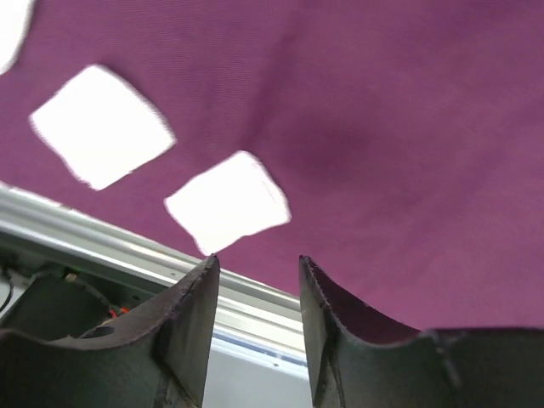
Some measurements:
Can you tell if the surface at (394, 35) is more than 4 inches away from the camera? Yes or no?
yes
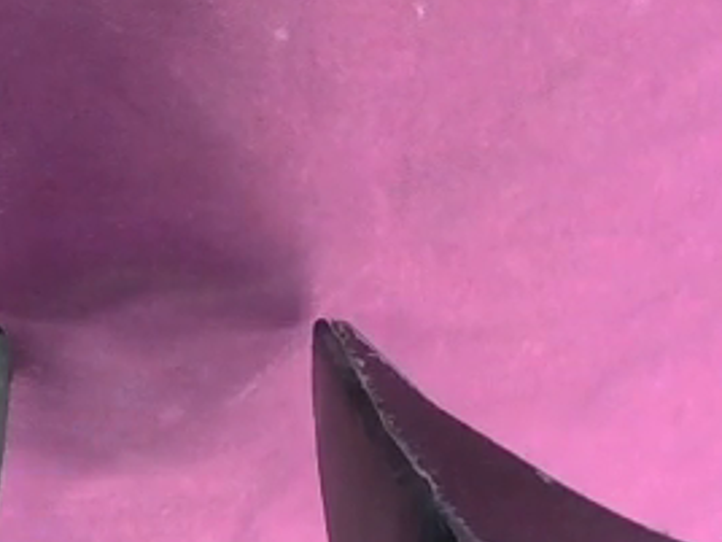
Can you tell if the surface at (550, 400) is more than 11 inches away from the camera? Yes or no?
no
